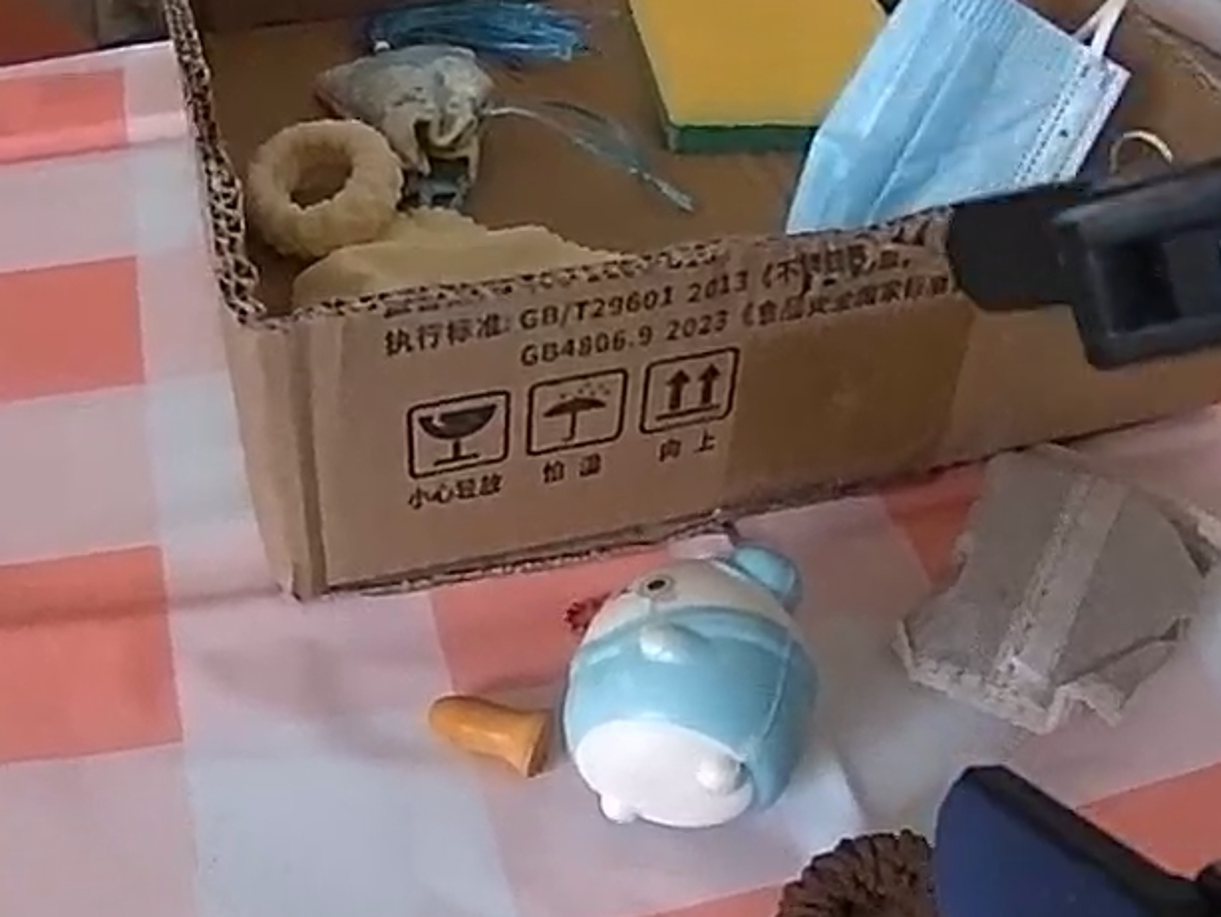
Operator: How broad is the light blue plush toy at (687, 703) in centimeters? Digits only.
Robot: 4.4
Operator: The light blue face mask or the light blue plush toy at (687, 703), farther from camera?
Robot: light blue face mask
